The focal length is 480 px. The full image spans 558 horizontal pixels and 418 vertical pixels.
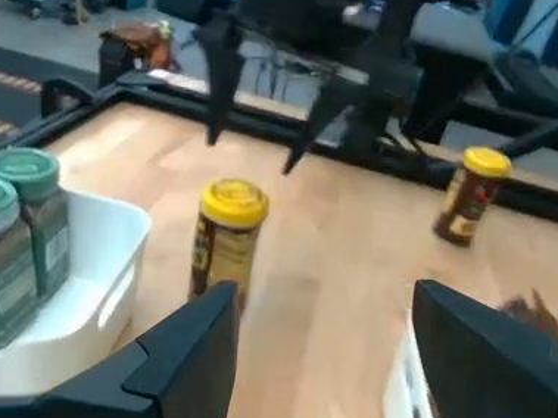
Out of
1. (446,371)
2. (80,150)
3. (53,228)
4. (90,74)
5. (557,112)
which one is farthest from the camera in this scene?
(90,74)

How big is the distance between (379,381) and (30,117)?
2.57 meters

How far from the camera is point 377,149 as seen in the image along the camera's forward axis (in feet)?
2.29

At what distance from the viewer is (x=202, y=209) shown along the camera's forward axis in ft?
1.11

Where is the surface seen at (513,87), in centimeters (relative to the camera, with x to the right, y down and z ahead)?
(45.0, -23.3, 92.2)

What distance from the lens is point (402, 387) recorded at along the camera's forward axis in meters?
0.30

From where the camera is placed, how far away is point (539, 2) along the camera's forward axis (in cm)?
478.6

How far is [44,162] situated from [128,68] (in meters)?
2.42

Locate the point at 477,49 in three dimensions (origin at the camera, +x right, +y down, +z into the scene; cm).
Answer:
(36.3, -29.2, 87.8)

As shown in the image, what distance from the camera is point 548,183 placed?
2.490 feet

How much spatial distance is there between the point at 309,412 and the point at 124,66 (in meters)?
2.51

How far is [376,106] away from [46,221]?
47.0cm

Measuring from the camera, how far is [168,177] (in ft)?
1.83

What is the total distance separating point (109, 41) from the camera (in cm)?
250.5

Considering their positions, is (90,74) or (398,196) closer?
(398,196)

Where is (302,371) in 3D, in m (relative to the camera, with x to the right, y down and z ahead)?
(0.018, 0.123, 0.355)

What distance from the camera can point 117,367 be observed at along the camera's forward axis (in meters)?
0.07

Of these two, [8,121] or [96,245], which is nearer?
[96,245]

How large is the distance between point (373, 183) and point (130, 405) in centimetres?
62.1

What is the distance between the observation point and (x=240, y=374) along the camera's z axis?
34.1cm

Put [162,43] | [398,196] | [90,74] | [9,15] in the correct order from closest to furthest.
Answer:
[398,196] → [162,43] → [90,74] → [9,15]

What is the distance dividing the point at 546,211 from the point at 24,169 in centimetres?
65.6

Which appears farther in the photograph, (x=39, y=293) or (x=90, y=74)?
(x=90, y=74)
